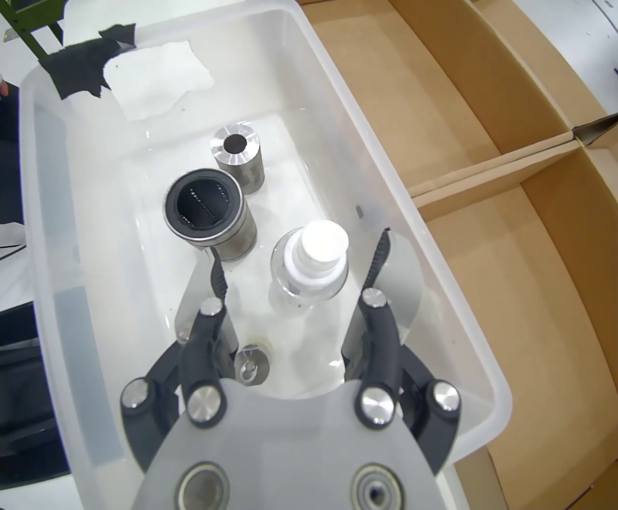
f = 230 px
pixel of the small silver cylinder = (238, 156)
